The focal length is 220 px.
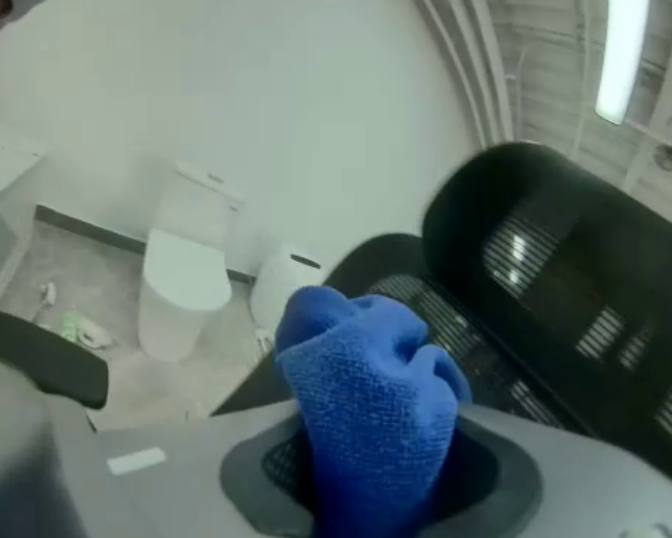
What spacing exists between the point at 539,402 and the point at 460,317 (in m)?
0.086

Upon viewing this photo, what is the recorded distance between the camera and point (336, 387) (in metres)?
0.067

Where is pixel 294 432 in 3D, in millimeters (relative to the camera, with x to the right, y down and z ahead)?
(-17, 58, 72)

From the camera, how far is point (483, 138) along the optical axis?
1935 mm

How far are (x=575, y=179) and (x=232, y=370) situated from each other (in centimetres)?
143.8

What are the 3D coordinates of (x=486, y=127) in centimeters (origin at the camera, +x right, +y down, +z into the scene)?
(153.4, -157.4, 185.9)

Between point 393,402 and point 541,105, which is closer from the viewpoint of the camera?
point 393,402

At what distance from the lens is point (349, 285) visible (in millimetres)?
249

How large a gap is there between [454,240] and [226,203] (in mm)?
1163

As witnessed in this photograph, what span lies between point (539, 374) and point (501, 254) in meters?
0.089

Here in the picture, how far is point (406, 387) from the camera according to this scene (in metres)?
0.064

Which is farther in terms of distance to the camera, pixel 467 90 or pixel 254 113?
pixel 467 90

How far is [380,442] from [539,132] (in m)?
2.858

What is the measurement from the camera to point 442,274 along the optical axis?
6.88 inches

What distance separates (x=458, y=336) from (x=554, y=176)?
150 mm

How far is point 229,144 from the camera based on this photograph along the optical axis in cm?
127.3

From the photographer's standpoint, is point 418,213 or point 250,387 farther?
point 418,213

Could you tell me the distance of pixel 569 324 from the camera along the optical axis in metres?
0.092

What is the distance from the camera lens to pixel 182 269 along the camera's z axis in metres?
0.880

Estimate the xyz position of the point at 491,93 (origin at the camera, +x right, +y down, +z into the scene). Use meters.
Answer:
(1.268, -1.602, 1.406)

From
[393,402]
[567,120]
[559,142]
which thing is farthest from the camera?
[559,142]

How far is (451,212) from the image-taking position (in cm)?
15.2

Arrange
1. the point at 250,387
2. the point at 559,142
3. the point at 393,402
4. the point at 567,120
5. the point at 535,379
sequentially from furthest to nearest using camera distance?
the point at 559,142 > the point at 567,120 > the point at 250,387 > the point at 535,379 > the point at 393,402
